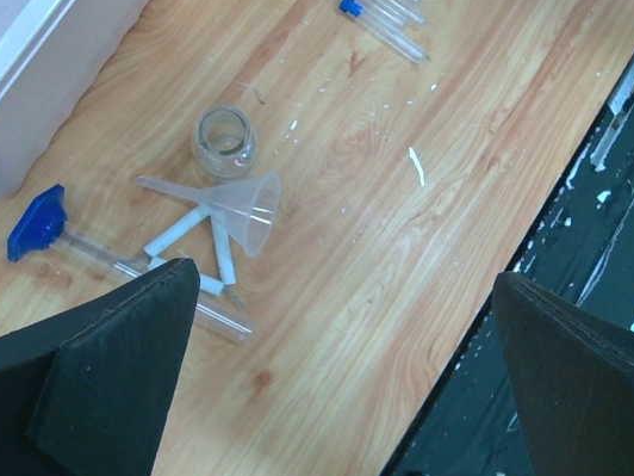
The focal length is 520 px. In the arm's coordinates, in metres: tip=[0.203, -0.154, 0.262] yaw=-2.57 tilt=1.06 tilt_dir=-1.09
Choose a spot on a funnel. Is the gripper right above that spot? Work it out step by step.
Funnel: at (242, 201)
Going straight down, the gripper lands at: (290, 292)
Error right in the picture ≈ -0.039 m
Error up in the picture ≈ 0.062 m
Picture right, in the arm's axes = (cos(yaw), sin(yaw)) = (cos(-2.57), sin(-2.57)) = (-0.841, -0.541)
Picture up, in the arm's axes = (-sin(yaw), cos(yaw)) = (0.541, -0.841)
Move = error right * picture right + error up * picture up = -0.039 * (-0.841, -0.541) + 0.062 * (0.541, -0.841) = (0.066, -0.031) m
Target = tip + move = (0.203, -0.154) + (0.066, -0.031) = (0.269, -0.185) m
Distance to move = sqrt(0.066^2 + (-0.031)^2) = 0.073 m
Lined up (within 0.02 m)? 0.073 >= 0.02, so no
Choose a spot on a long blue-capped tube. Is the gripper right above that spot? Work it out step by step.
Long blue-capped tube: at (390, 34)
Going straight down, the gripper lands at: (290, 292)
Error right in the picture ≈ 0.076 m
Error up in the picture ≈ 0.220 m
Picture right, in the arm's axes = (cos(yaw), sin(yaw)) = (cos(-2.57), sin(-2.57)) = (-0.841, -0.541)
Picture up, in the arm's axes = (-sin(yaw), cos(yaw)) = (0.541, -0.841)
Move = error right * picture right + error up * picture up = 0.076 * (-0.841, -0.541) + 0.220 * (0.541, -0.841) = (0.055, -0.226) m
Target = tip + move = (0.203, -0.154) + (0.055, -0.226) = (0.258, -0.380) m
Distance to move = sqrt(0.055^2 + (-0.226)^2) = 0.233 m
Lined up (within 0.02 m)? 0.233 >= 0.02, so no
